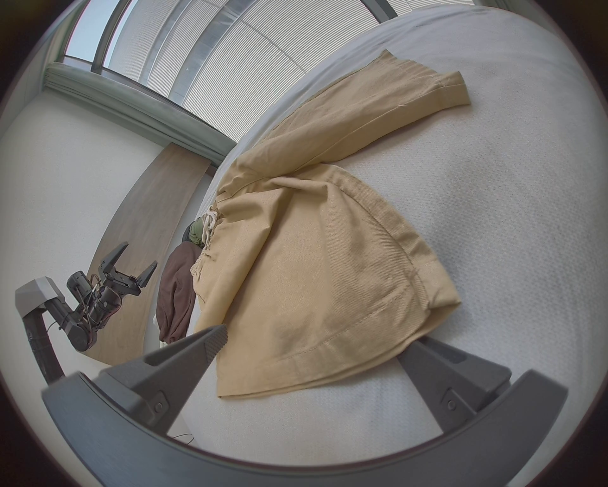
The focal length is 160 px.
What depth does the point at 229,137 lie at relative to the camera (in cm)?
112.1

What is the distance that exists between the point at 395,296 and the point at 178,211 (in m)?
1.21

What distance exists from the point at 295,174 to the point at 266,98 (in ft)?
3.98

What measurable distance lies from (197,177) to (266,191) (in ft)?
4.01

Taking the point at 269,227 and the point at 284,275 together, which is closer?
the point at 284,275

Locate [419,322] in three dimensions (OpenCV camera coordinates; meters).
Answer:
(0.051, 0.034, 0.058)

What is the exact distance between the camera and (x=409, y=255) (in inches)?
2.82

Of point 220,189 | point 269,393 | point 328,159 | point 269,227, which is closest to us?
point 269,393

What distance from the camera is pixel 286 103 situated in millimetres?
430

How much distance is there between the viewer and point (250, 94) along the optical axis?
0.86 metres

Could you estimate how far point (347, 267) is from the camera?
0.311 feet

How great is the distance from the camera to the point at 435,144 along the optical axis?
0.07 m

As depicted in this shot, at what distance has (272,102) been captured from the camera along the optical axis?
3.059ft

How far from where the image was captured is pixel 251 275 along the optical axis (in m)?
0.17

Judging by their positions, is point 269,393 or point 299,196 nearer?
point 269,393

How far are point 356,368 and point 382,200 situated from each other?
9.5 cm

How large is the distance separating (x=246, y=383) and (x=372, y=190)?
0.18 metres

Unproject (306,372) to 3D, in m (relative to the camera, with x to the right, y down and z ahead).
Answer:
(0.002, 0.079, 0.085)

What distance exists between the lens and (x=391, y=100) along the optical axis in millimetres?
87

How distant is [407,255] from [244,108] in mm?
1396

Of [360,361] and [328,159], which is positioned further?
[328,159]

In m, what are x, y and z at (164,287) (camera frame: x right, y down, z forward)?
(-0.417, 0.131, 0.391)

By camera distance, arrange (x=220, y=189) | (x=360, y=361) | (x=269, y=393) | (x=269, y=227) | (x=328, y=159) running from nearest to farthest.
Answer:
(x=360, y=361) < (x=269, y=393) < (x=328, y=159) < (x=269, y=227) < (x=220, y=189)
